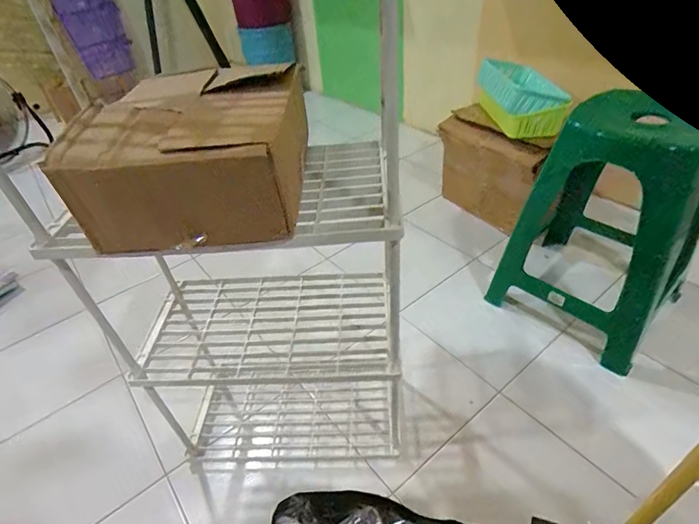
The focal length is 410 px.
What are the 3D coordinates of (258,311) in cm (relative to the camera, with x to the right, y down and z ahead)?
(-15.8, 8.6, 71.4)

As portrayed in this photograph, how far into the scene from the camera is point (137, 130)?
0.408m

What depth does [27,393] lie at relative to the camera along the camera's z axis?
95.8 centimetres

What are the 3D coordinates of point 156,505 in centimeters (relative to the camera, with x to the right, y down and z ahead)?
(-34.7, 43.8, 74.5)

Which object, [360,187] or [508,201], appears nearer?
[360,187]

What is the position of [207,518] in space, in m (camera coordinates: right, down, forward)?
(-0.248, 0.448, 0.723)

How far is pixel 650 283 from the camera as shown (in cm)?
77.9

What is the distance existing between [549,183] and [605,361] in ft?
1.274

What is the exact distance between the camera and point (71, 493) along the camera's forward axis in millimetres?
751

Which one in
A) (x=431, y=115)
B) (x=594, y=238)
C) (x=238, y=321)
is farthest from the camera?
(x=431, y=115)

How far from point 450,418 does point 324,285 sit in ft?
1.217

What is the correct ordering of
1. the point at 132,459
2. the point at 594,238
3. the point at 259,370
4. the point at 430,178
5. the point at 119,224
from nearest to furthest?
the point at 119,224, the point at 259,370, the point at 132,459, the point at 594,238, the point at 430,178

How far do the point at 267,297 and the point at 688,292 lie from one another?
978 millimetres

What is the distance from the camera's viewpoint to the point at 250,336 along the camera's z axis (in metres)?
0.665

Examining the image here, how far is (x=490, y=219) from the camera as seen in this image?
131.3 cm

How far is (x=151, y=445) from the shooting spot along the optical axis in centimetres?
80.1

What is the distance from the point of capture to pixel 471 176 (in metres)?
1.265

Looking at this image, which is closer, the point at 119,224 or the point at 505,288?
the point at 119,224

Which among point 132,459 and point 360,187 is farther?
point 132,459

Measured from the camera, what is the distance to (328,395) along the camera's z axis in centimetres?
87.4

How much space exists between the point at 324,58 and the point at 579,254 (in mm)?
1555

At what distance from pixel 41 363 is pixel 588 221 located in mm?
1455

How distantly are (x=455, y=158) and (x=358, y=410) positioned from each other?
2.654 ft
